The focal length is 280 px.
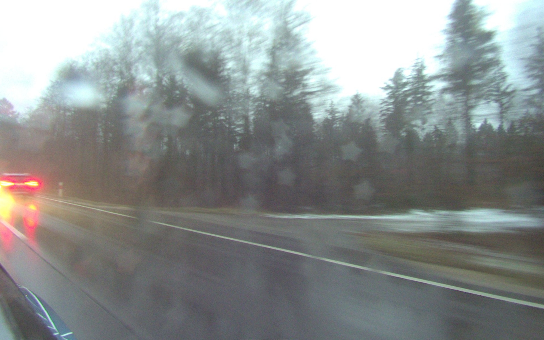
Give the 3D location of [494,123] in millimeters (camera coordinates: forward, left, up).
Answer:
(9878, -7922, 1550)

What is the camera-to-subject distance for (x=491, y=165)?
918cm

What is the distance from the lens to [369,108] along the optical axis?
17.7 m

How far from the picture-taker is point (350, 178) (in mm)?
20402

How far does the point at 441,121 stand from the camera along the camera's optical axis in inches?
360

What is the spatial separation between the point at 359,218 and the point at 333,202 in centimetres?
245

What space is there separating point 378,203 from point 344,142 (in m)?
6.84

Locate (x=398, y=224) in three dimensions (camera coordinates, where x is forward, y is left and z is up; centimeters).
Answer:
(1331, -616, -253)

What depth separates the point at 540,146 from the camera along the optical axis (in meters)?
7.17

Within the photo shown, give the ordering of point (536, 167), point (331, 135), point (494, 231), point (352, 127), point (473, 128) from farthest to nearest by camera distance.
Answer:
point (331, 135) → point (352, 127) → point (494, 231) → point (473, 128) → point (536, 167)

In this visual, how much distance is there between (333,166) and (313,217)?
5966 millimetres

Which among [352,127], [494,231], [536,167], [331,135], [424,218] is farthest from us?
[331,135]

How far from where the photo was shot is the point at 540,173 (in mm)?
7751

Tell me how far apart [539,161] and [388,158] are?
10035 mm

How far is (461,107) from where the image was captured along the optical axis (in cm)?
983

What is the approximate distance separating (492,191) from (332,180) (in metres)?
9.64

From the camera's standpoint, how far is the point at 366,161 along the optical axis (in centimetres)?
2039

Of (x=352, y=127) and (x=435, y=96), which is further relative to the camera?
(x=352, y=127)

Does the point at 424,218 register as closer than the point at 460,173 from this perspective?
No

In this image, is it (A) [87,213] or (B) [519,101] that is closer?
(B) [519,101]

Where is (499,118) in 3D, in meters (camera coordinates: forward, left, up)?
(8.98, -7.36, 1.56)

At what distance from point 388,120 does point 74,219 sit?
16278 mm

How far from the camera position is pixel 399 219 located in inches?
592
